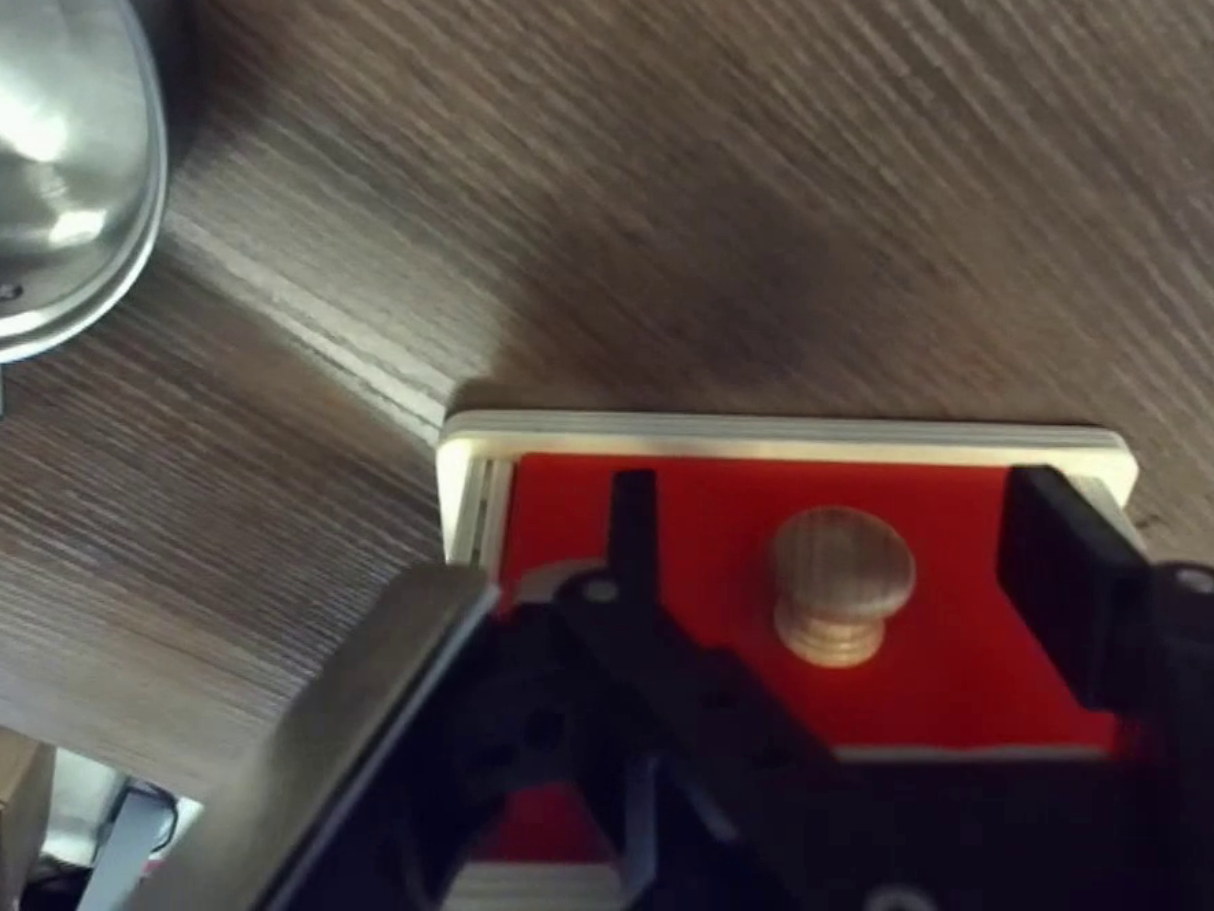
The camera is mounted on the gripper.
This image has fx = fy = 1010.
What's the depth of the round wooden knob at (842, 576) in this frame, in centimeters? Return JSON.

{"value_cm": 17.7}

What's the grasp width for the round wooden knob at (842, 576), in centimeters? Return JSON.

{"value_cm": 2.6}

